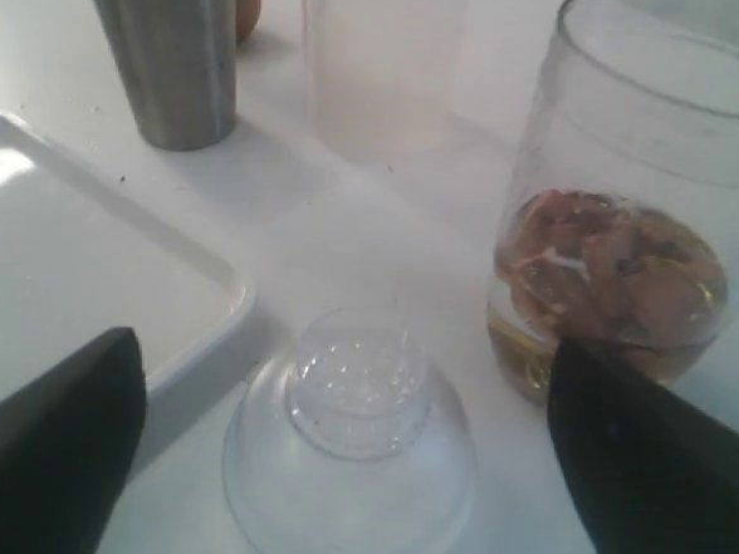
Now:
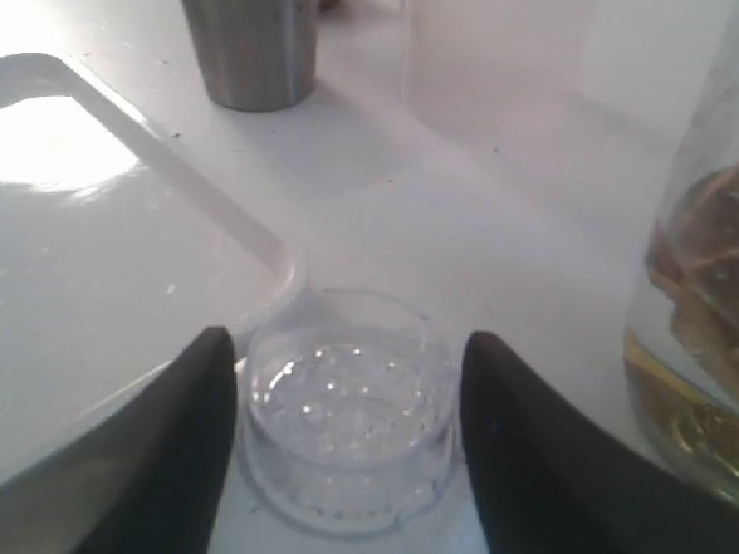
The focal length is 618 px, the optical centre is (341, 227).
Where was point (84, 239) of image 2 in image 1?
[62, 279]
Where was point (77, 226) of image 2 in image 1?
[52, 269]
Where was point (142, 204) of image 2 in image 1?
[105, 243]
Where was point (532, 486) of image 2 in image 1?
on the gripper
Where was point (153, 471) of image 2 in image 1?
on the gripper
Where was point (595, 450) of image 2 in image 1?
on the gripper
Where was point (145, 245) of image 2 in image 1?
[114, 279]
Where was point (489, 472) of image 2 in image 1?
on the gripper
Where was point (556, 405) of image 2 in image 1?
on the gripper
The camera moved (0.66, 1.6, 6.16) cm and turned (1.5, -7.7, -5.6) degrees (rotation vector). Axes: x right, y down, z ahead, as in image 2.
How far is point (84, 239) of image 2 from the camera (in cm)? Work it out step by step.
In image 1: (62, 279)
Lens distortion: small
Without the rotation = (62, 279) rotated by (-1.5, 7.7, 5.6) degrees = (152, 270)
Parallax in x = 152 - 84 = 68 px
Pixels from centre = 152 - 341 = -189 px
Depth = (focal length · move right - pixels from centre · move ahead) / parallax = (618 · 0.66 - (-189) · 6.16) / 68 = (407.88 - (-1164.24)) / 68 = 1572.12 / 68 = 23.1 cm
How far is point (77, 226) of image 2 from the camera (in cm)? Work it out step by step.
In image 1: (52, 269)
Lens distortion: small
Without the rotation = (52, 269) rotated by (-1.5, 7.7, 5.6) degrees = (144, 260)
Parallax in x = 144 - 77 = 67 px
Pixels from centre = 144 - 341 = -197 px
Depth = (focal length · move right - pixels from centre · move ahead) / parallax = (618 · 0.66 - (-197) · 6.16) / 67 = (407.88 - (-1213.52)) / 67 = 1621.4 / 67 = 24.2 cm
